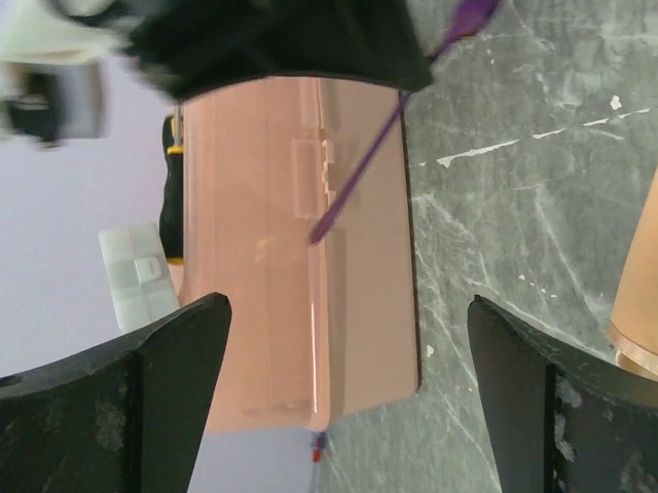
Question: Determine whether the spot at pixel (186, 418) or the spot at pixel (176, 234) is closer to the camera.
[A] the spot at pixel (176, 234) [B] the spot at pixel (186, 418)
Answer: [B]

Question: How far off is the spot at pixel (75, 183) from whoever took this picture?
[A] 72.9 inches [B] 32.1 inches [C] 21.3 inches [D] 48.4 inches
Answer: [C]

Question: The spot at pixel (529, 204) is how far from the camera?
[A] 19.5 inches [B] 12.1 inches
Answer: [B]

Question: If I drew a straight line from the spot at pixel (186, 418) to the spot at pixel (320, 293), how long would it be?
[A] 10.2 inches [B] 3.1 inches [C] 5.6 inches
Answer: [A]

Question: By what amount is the spot at pixel (27, 150) deeper than the spot at pixel (141, 332)?
[A] 16.4 inches [B] 8.7 inches
Answer: [A]

Question: What distance is there between the spot at pixel (27, 150) and the spot at pixel (75, 183)?
[A] 1.1 inches [B] 0.5 inches [C] 2.3 inches
Answer: [C]

Question: How far off is the spot at pixel (320, 293) from whoever took this picture?
[A] 7.8 inches [B] 14.7 inches
Answer: [B]

